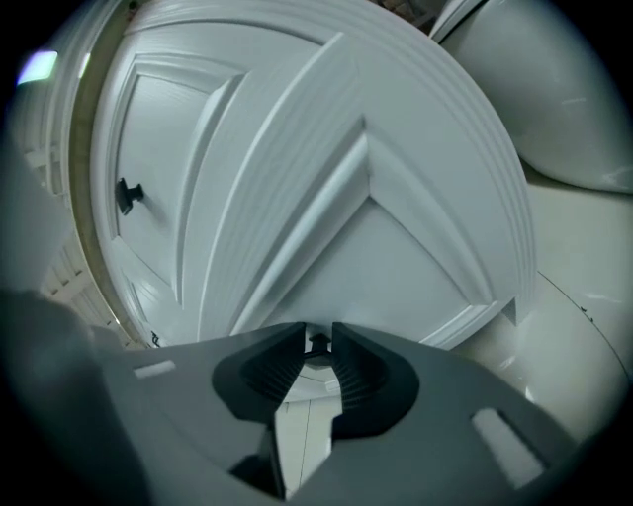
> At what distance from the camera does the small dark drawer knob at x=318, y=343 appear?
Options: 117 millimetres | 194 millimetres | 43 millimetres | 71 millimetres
117 millimetres
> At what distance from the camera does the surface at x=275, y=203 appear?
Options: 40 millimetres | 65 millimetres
65 millimetres
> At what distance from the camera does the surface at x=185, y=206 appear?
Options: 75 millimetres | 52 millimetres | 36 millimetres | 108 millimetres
75 millimetres
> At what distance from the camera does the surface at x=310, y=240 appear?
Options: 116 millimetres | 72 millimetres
72 millimetres
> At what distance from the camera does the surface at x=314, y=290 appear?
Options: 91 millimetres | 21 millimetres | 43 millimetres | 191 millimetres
91 millimetres
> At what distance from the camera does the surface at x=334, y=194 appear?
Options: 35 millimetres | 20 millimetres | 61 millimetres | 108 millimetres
61 millimetres
